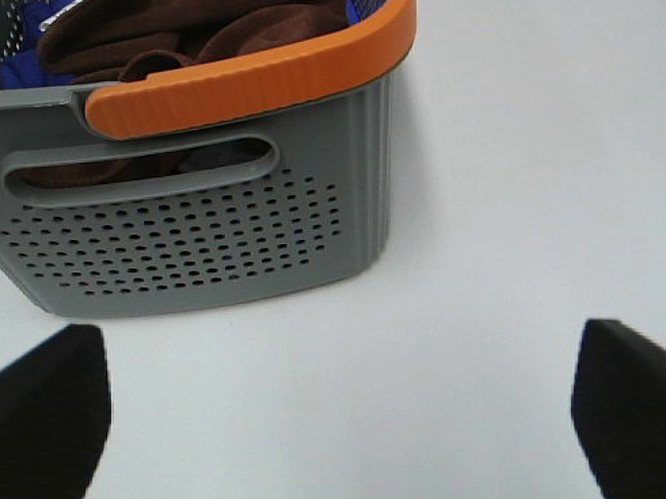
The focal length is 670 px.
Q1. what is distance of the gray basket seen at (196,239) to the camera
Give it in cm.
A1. 35.4 centimetres from the camera.

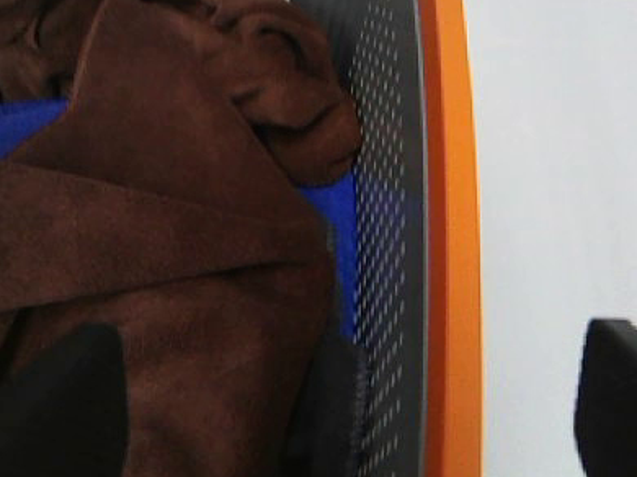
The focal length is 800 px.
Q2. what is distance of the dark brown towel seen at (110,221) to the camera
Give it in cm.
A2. 28.2 centimetres from the camera.

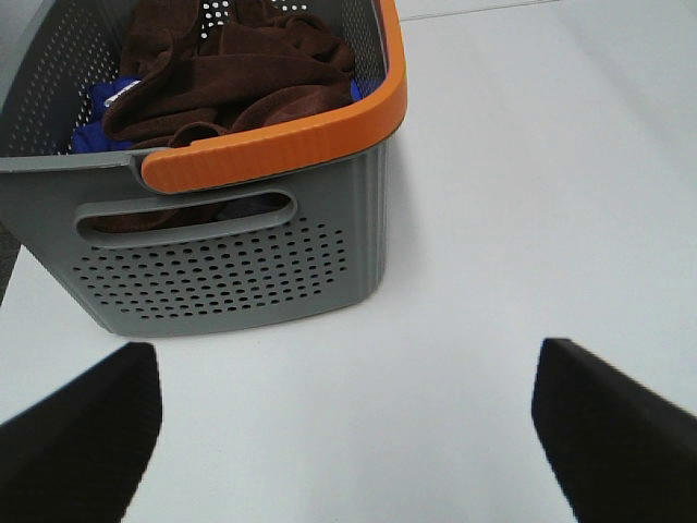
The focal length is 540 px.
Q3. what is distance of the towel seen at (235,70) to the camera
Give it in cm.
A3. 42.8 centimetres from the camera.

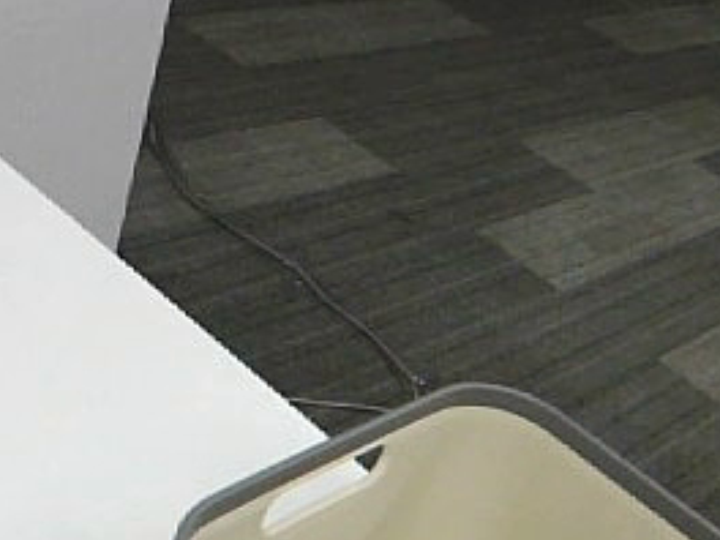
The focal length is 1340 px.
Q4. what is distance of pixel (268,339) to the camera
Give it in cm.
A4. 233.2 centimetres from the camera.

